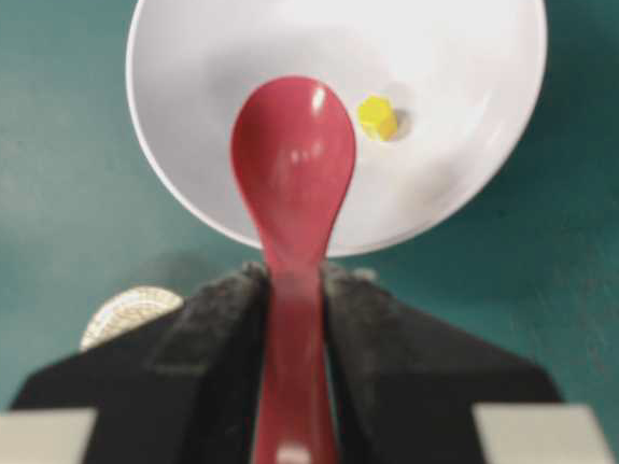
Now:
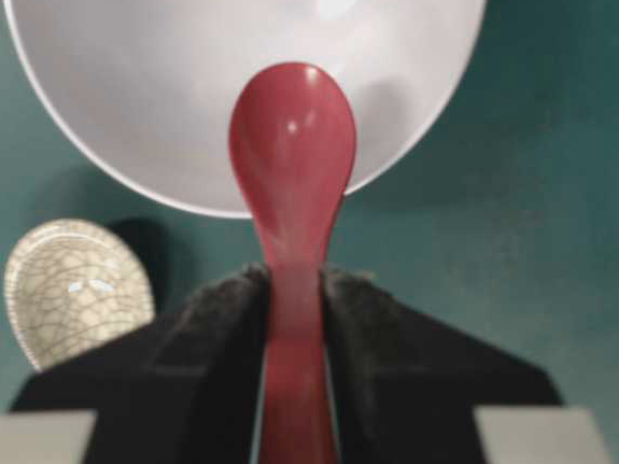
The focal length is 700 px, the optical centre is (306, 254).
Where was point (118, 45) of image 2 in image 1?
[220, 126]
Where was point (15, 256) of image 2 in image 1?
[95, 321]
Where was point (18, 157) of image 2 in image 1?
[116, 242]
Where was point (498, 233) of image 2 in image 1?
[583, 328]
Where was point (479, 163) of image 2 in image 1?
[559, 254]
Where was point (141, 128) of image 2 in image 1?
[229, 189]
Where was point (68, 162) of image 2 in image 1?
[160, 247]
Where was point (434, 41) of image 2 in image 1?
[505, 104]
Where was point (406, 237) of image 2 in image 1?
[483, 329]
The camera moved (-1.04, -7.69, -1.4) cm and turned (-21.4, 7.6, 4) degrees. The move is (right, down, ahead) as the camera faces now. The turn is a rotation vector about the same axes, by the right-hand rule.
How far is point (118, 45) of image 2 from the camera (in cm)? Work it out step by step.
Same point in image 1: (220, 126)
Lens distortion: small
Without the rotation = (220, 126) rotated by (21.4, -7.6, -4) degrees = (80, -177)
Shift in y = -177 - 45 = -222 px
Pixels from centre = -177 - 254 = -431 px
Depth = (focal length * move down - pixels from centre * move ahead) / shift = (700 * (-7.69) - (-431) * (-1.4)) / (-222) = (-5383 - 603.4) / (-222) = -5986.4 / (-222) = 27.0 cm
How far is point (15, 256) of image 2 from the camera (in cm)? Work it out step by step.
Same point in image 1: (95, 321)
Lens distortion: small
Without the rotation = (95, 321) rotated by (21.4, -7.6, -4) degrees = (-25, 70)
Shift in y = 70 - 256 = -186 px
Pixels from centre = 70 - 254 = -184 px
Depth = (focal length * move down - pixels from centre * move ahead) / shift = (700 * (-7.69) - (-184) * (-1.4)) / (-186) = (-5383 - 257.6) / (-186) = -5640.6 / (-186) = 30.3 cm
